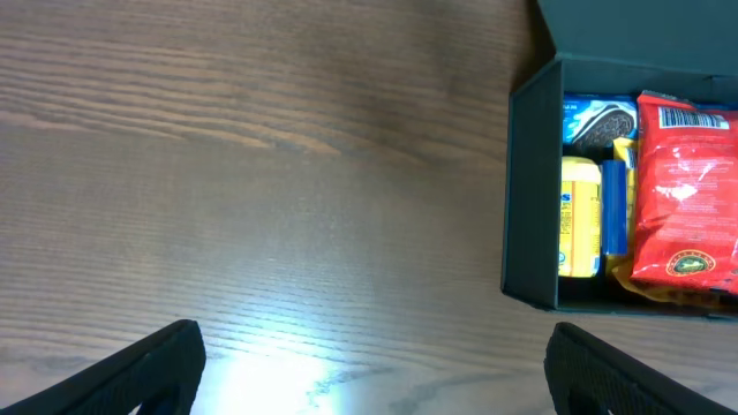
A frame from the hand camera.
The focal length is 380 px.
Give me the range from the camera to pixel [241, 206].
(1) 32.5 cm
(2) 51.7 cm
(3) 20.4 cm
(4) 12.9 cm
(1) 32.5 cm
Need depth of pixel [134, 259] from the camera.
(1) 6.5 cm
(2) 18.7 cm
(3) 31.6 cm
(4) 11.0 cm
(3) 31.6 cm
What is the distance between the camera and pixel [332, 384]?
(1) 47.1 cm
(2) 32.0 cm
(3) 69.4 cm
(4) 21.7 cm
(2) 32.0 cm
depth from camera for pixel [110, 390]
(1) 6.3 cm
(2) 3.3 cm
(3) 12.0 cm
(1) 6.3 cm
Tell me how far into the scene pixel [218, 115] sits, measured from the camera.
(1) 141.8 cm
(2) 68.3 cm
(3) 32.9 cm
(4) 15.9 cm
(3) 32.9 cm
